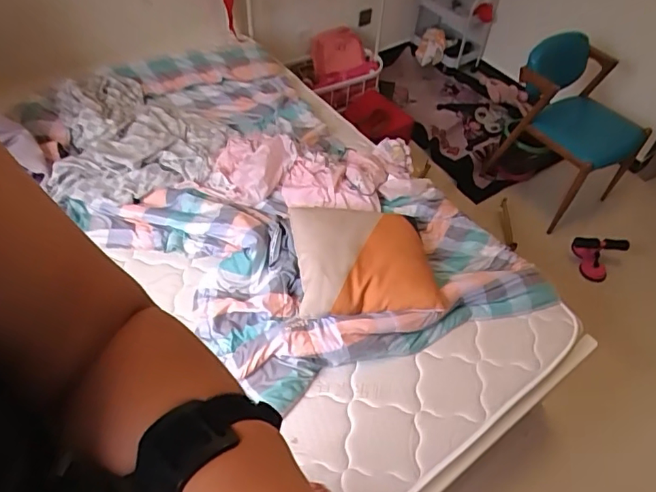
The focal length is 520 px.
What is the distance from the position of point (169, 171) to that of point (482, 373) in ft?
3.861

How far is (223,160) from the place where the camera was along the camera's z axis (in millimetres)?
1778

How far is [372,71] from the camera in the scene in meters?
2.713

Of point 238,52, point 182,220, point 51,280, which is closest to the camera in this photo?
point 51,280

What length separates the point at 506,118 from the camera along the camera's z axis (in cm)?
264.4

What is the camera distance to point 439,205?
1706 mm

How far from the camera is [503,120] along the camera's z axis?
8.729 feet

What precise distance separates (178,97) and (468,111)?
1448 mm

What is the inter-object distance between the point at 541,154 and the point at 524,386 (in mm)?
1223

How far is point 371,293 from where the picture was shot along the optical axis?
1404 mm

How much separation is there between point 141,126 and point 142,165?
0.192 m

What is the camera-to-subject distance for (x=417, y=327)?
1.406 m

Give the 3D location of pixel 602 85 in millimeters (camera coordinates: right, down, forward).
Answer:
(1124, -658, 2095)

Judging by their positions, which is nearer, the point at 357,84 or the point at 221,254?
the point at 221,254

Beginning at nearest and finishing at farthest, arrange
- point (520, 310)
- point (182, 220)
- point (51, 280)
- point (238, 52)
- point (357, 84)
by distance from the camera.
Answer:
point (51, 280), point (520, 310), point (182, 220), point (238, 52), point (357, 84)

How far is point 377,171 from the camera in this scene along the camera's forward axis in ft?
5.736

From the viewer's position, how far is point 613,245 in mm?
2112

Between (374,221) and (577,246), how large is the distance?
1074 mm

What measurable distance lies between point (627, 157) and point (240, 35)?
1.700m

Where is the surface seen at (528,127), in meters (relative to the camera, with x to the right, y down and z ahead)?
(0.799, -0.471, 2.047)

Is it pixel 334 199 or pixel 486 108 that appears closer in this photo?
pixel 334 199

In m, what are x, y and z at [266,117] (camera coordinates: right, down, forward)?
(-0.230, -0.481, 1.989)
